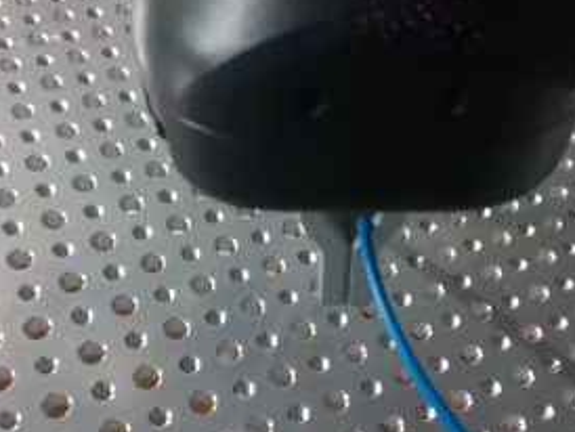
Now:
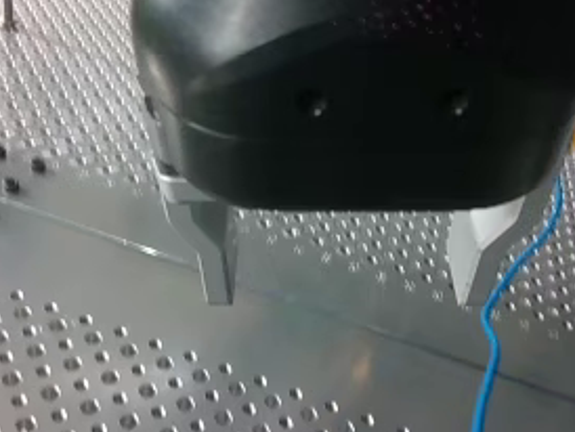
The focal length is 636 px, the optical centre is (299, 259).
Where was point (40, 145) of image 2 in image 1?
out of view
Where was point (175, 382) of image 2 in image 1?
out of view
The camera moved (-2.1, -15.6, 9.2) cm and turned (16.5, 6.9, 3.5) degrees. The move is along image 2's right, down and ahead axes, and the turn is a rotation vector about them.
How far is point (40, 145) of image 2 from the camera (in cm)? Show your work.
In image 1: out of view, so can't triangulate
Estimated depth ~ 46.2 cm
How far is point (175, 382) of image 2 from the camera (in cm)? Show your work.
In image 1: out of view, so can't triangulate
Estimated depth ~ 32.7 cm
